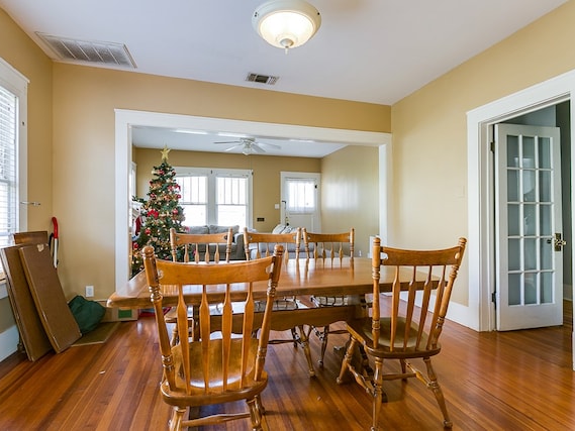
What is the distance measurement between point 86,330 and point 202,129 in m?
2.31

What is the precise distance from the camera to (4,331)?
7.93ft

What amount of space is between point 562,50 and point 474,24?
65 centimetres

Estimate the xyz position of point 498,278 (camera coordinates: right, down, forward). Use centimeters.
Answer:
(201, 60, 296)

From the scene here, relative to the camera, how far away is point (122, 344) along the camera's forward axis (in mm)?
2698

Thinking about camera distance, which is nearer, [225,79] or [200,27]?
[200,27]

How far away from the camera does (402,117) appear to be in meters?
4.03

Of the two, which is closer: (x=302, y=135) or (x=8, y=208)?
(x=8, y=208)

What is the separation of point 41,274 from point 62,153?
125 centimetres

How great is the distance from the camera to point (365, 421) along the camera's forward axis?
166 centimetres

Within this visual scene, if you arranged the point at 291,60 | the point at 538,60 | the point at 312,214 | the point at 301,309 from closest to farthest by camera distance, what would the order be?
1. the point at 301,309
2. the point at 538,60
3. the point at 291,60
4. the point at 312,214

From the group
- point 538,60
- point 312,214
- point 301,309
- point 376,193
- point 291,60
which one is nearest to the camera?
point 301,309

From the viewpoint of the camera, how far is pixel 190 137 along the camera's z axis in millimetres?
6073

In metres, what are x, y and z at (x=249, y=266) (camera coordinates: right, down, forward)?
(-0.14, 0.19, 1.13)

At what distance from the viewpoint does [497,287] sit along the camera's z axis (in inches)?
117

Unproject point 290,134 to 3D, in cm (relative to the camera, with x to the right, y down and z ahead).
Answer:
(4, -98, 379)

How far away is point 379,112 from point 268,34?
246cm

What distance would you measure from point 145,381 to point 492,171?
3.39 metres

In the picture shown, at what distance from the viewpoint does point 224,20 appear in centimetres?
246

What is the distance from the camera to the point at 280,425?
1.64 m

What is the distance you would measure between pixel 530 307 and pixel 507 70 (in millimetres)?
2224

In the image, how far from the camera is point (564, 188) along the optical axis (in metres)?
3.97

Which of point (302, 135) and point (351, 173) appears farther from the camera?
point (351, 173)
